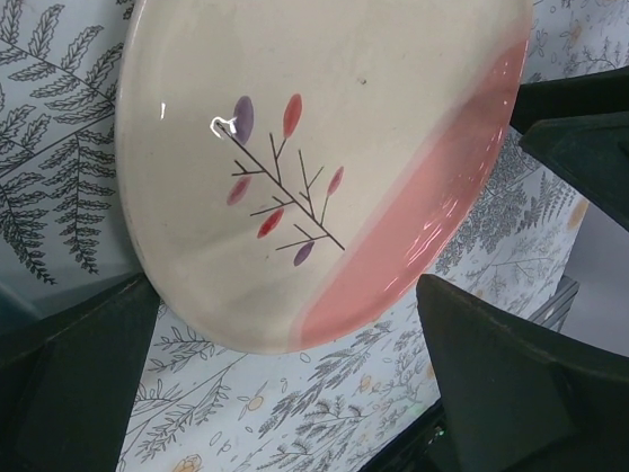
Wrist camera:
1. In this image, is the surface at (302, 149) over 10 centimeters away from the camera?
yes
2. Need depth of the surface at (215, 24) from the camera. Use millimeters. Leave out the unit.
120
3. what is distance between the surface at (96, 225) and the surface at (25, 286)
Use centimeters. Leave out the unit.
3
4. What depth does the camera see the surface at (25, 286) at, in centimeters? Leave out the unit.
12
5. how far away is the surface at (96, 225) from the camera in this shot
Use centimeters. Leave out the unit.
13
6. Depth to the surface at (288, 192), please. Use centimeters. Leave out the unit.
16
